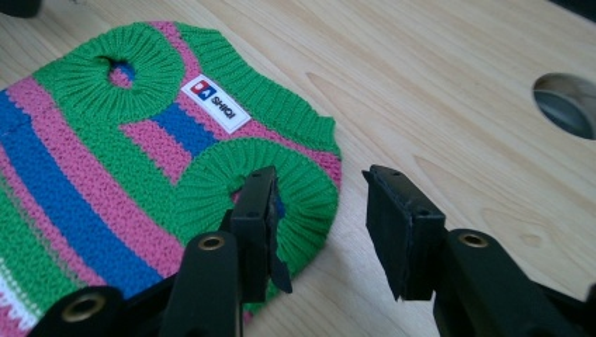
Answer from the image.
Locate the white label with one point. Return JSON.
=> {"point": [219, 103]}
